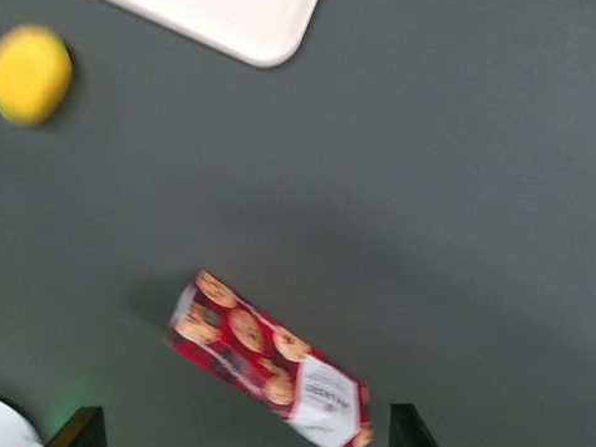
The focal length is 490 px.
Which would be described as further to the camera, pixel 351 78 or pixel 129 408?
pixel 129 408

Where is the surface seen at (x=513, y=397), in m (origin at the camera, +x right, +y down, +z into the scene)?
(0.245, 0.197, 0.548)

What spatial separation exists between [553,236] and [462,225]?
9.3 cm

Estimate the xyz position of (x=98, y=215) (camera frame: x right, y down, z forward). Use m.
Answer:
(-0.202, -0.008, 0.486)

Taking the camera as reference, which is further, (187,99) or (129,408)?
(129,408)

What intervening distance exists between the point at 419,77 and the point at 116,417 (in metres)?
0.492

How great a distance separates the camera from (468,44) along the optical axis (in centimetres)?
45.4

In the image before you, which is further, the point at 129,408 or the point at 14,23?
the point at 129,408

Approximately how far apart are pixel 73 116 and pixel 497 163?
40.7cm

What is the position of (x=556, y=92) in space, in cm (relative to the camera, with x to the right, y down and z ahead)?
(24.0, -12.1, 46.7)

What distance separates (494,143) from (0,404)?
1.948ft

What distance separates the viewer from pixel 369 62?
0.454 m

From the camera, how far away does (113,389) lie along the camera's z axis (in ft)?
1.767

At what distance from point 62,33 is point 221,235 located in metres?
0.231

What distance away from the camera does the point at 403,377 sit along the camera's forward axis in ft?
1.785

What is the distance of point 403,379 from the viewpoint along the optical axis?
1.788 feet

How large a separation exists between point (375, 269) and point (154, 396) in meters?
0.288

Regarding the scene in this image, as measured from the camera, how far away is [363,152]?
477mm

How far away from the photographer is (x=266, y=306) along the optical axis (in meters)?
0.515

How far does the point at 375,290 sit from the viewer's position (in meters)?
0.516

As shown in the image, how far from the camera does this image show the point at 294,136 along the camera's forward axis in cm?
47.0
